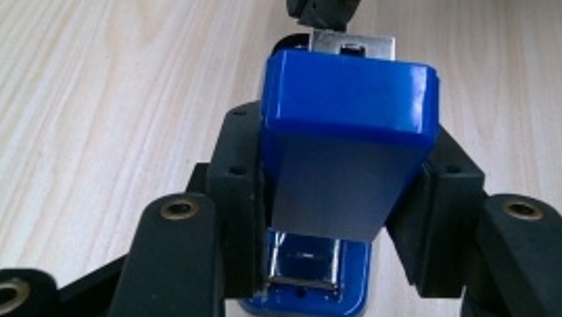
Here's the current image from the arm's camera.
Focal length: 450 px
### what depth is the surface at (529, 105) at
roughly 8.5 inches

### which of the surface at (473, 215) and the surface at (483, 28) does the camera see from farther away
the surface at (483, 28)

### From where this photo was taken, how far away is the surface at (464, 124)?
roughly 8.3 inches

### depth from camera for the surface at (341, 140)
roughly 2.7 inches

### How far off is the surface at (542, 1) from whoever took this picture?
roughly 10.0 inches

